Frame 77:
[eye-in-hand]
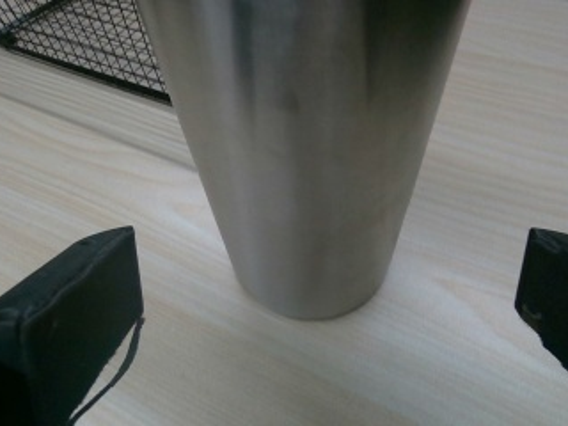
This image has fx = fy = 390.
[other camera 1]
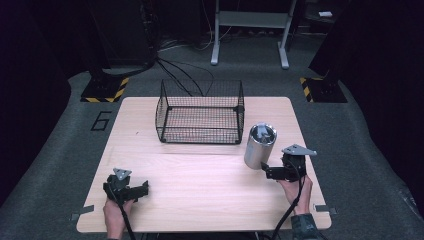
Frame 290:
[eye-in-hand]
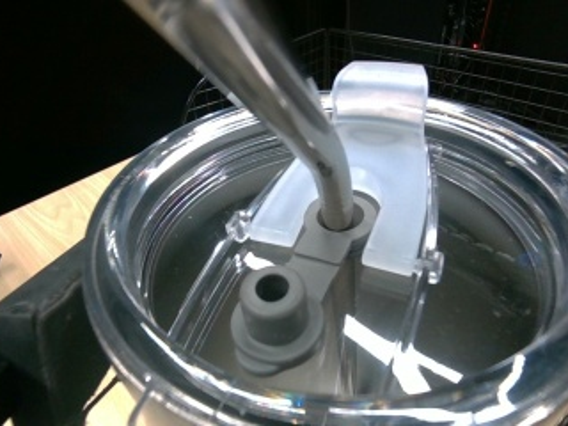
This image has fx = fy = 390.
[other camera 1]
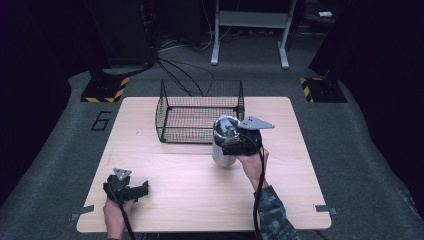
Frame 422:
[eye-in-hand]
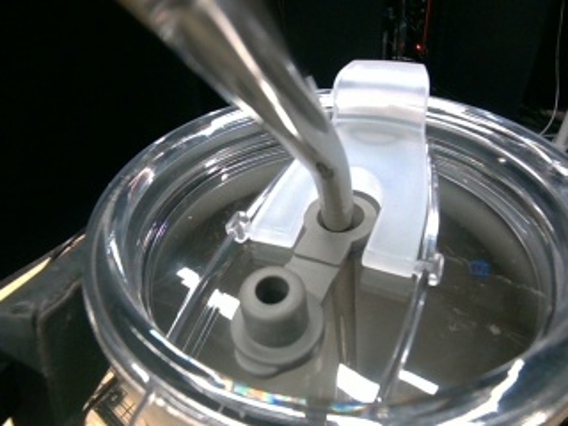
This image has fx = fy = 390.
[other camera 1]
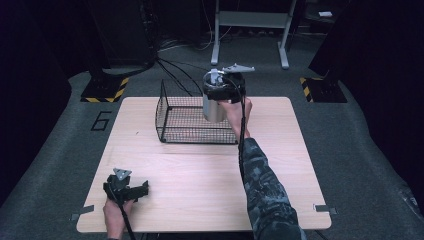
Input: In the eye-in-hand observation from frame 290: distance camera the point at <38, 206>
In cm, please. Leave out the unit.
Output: 47.4
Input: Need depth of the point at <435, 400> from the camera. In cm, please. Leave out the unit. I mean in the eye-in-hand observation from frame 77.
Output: 16.8
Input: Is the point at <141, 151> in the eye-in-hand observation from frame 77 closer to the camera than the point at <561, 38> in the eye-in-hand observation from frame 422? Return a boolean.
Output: True
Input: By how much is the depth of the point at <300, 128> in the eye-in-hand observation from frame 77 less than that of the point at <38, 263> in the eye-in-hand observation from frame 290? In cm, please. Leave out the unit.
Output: 29.9
